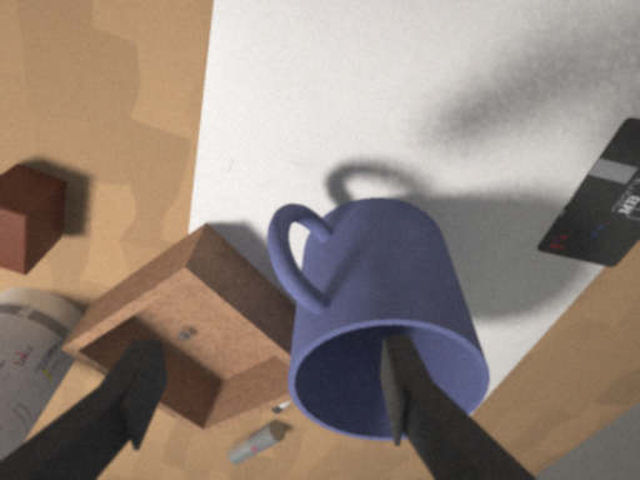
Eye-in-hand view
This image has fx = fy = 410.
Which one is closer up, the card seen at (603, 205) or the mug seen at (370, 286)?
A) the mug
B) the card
A
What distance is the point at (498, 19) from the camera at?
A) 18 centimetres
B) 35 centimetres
A
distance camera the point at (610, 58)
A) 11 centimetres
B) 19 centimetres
B
